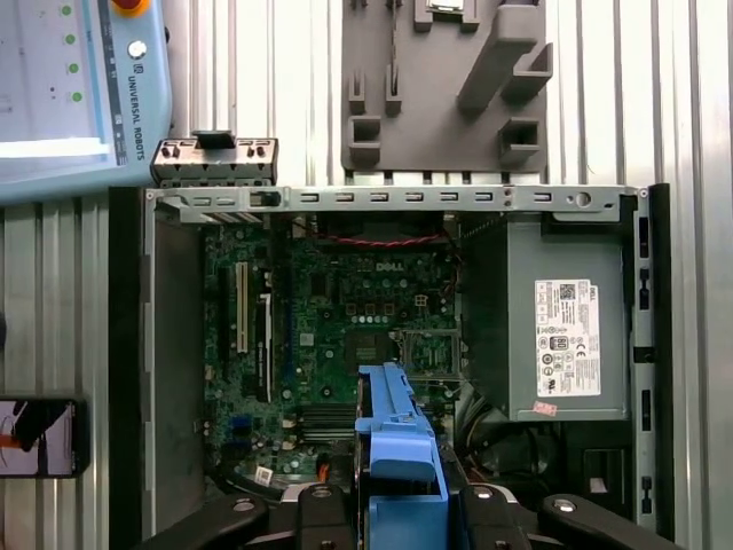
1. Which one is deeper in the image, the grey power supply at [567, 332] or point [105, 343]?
point [105, 343]
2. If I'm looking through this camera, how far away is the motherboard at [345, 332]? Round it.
44 cm
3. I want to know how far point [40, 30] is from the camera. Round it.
43 cm
